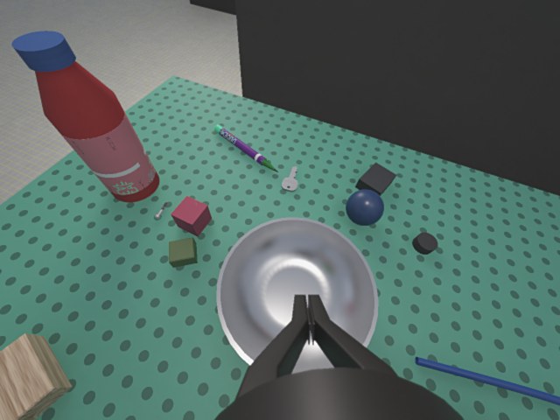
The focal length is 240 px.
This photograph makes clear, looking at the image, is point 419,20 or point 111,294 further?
point 419,20

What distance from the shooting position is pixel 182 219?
239 millimetres

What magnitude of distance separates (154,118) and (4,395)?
324mm

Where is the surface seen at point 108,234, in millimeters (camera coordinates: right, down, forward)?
(-177, 26, 254)

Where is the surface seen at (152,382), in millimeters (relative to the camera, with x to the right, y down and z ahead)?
(-98, 133, 189)

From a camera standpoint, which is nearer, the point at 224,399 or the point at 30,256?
the point at 224,399

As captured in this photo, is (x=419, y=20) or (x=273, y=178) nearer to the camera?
(x=273, y=178)

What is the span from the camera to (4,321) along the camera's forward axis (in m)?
0.205

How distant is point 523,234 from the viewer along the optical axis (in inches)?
11.17

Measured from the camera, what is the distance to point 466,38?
42.4 cm

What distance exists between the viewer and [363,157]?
339 millimetres

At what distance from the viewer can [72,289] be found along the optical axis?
22.3cm

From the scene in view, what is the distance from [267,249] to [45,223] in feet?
0.773

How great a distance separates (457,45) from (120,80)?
6.488 feet

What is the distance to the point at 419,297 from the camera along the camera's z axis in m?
0.236

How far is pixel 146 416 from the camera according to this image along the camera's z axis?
0.178 metres

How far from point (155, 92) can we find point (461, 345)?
50.7cm
